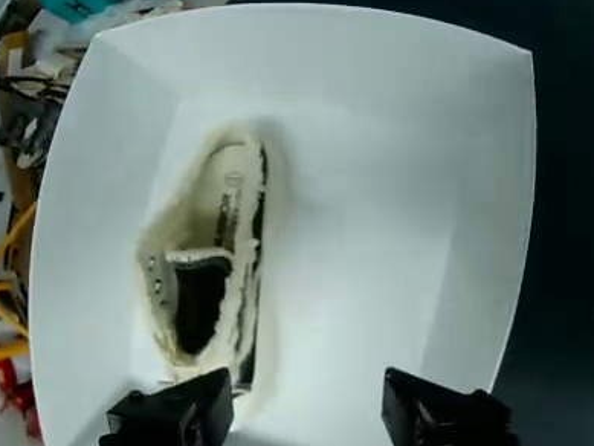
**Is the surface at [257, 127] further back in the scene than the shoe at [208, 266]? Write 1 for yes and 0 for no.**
1

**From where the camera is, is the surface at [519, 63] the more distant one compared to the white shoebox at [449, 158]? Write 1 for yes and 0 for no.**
0

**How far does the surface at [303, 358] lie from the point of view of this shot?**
About 26.4 cm.

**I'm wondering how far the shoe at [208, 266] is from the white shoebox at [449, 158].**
About 21.4 cm.

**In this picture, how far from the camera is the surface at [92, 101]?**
About 20.3 cm.

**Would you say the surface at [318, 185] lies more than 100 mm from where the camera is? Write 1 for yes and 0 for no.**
1

